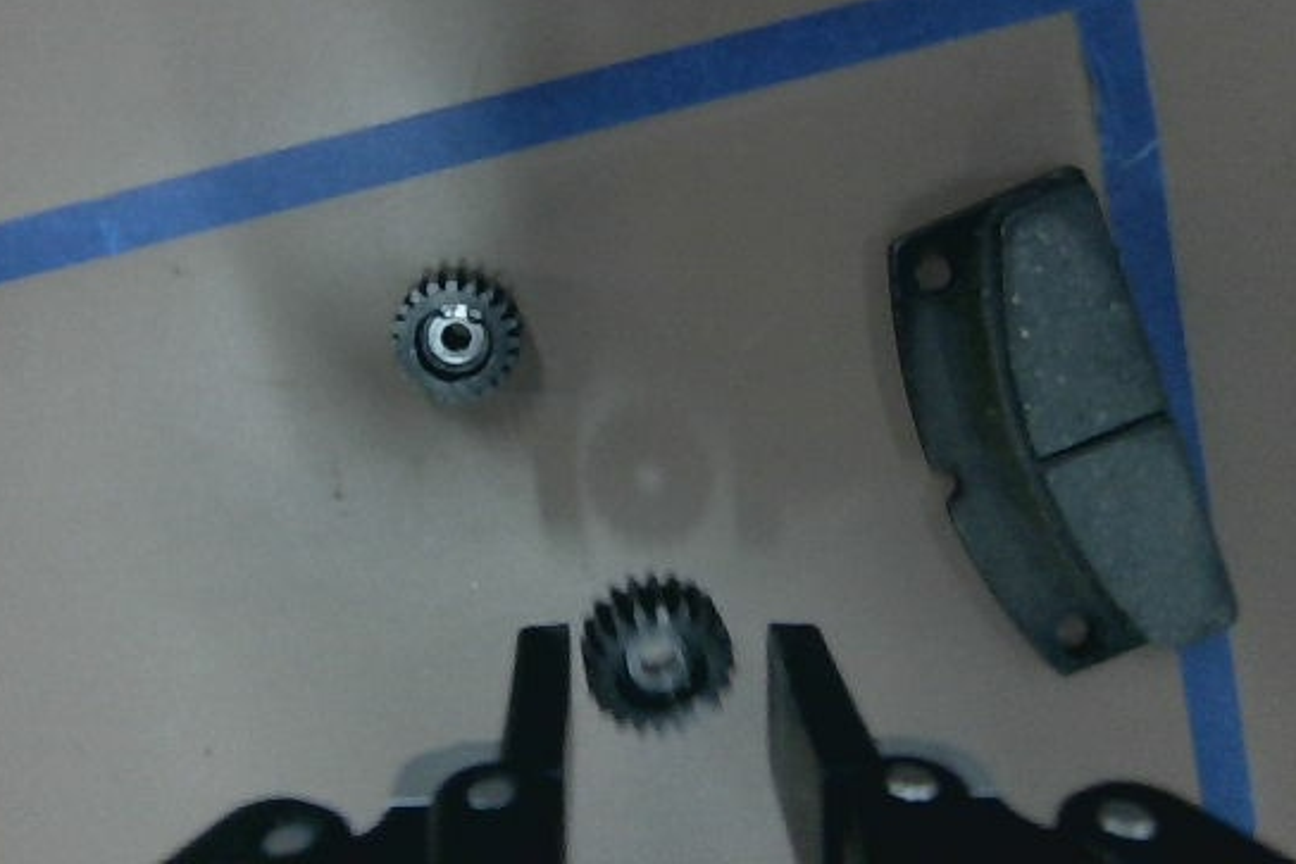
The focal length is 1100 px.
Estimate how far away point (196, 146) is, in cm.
18.5
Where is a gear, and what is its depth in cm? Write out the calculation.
Position in the image: (658, 655)
Edge pixels: (588, 681), (720, 619)
Span in pixels = sqrt((720 - 588)^2 + (681 - 619)^2) = 146 px
True span ≈ 2.0 cm
Distance = focal length * true span / span in pixels = 1100 * 2.0 / 146 = 15.1 cm
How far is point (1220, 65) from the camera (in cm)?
18.7
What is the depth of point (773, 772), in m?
0.153
